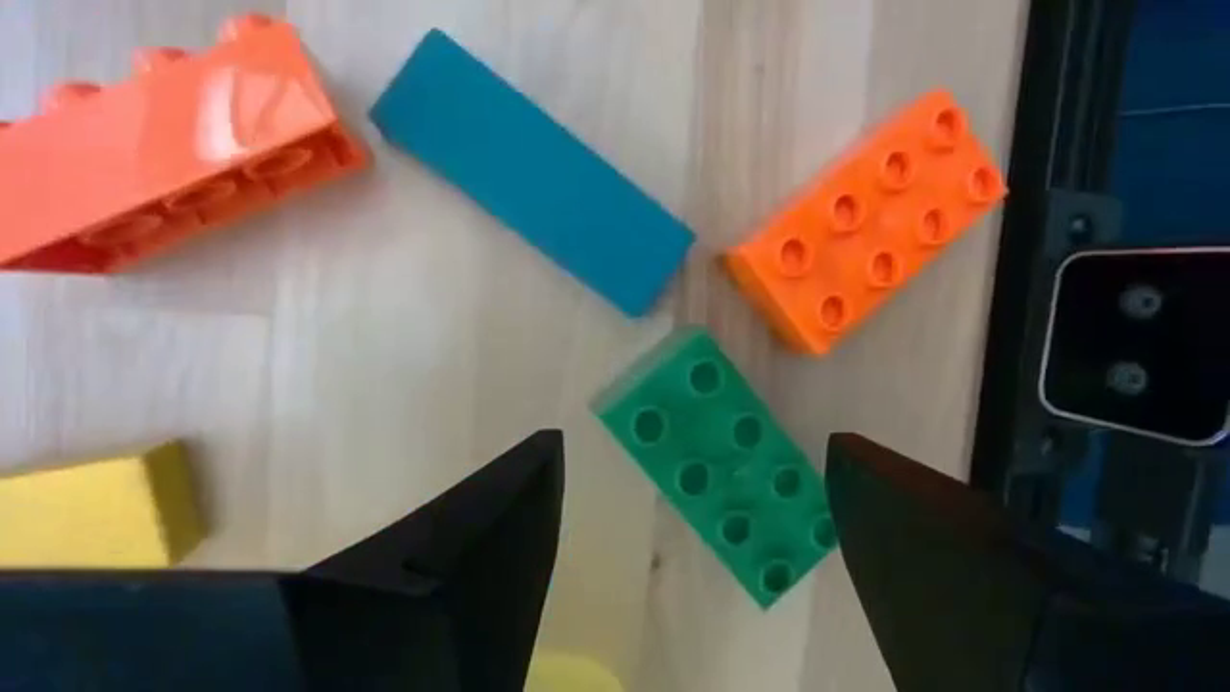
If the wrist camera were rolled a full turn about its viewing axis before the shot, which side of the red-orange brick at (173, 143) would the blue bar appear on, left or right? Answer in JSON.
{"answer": "right"}
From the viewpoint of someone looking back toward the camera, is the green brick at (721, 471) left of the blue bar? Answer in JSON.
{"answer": "yes"}
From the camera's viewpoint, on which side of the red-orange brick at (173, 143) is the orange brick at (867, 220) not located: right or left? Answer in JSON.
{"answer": "left"}
